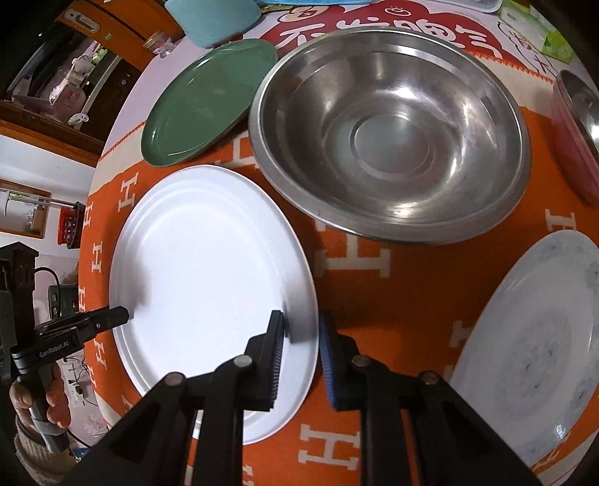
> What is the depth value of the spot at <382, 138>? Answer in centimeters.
13.2 cm
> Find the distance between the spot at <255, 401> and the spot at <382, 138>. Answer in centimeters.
16.1 cm
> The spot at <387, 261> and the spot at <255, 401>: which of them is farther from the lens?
the spot at <387, 261>
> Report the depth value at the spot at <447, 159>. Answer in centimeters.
11.4 cm
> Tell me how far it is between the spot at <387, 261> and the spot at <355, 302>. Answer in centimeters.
3.1 cm
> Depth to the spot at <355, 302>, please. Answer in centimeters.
13.0 cm
